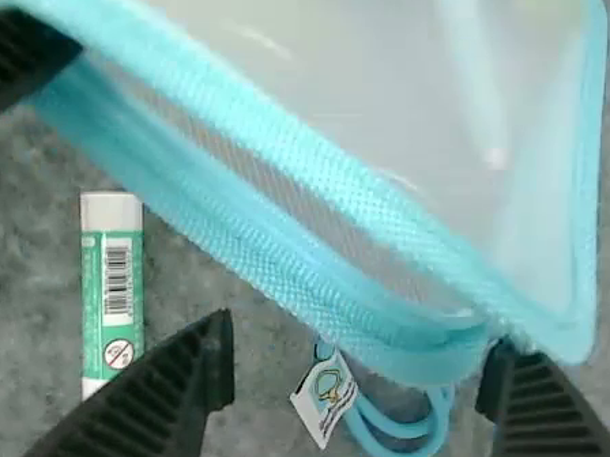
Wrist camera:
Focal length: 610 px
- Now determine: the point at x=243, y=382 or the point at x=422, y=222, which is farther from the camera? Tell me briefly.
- The point at x=243, y=382 is the more distant one.
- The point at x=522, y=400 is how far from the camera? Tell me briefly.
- Depth: 0.102 m.
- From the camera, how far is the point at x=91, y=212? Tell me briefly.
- 0.204 m.
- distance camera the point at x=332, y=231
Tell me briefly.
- The depth is 0.124 m.
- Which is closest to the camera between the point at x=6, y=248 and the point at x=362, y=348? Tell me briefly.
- That would be the point at x=362, y=348.
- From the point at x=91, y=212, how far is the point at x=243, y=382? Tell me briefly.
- Around 0.083 m, point to point.
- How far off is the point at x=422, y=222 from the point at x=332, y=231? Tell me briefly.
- They're about 0.022 m apart.
